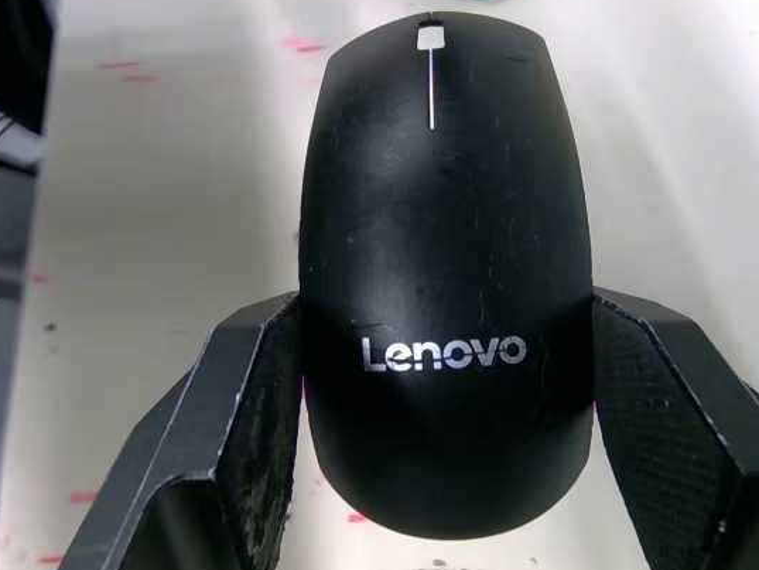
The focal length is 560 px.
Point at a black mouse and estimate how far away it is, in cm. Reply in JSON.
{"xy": [445, 249], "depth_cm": 8.6}
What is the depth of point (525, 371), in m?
0.084
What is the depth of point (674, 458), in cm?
6.4
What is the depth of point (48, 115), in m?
0.285
